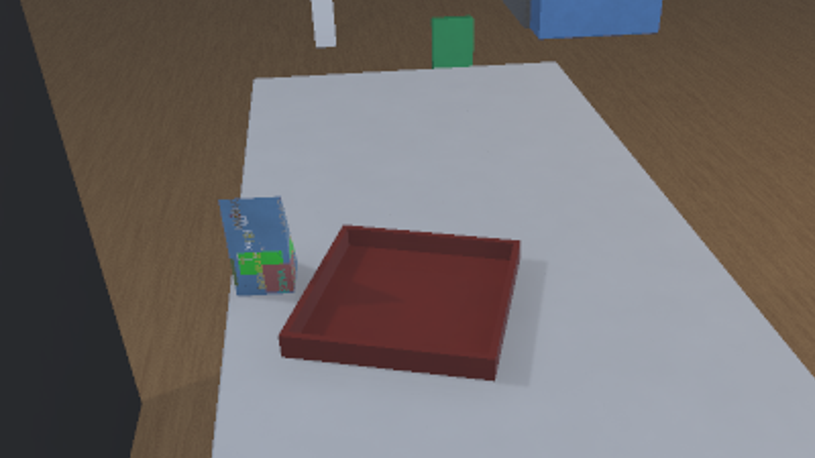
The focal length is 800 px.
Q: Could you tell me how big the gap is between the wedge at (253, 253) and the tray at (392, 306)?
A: 1 inch.
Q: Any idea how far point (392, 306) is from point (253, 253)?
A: 6 inches.
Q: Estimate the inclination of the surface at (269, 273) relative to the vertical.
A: 0°.
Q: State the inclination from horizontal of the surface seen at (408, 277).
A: 0°.
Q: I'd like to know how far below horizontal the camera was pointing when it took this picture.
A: 31°.
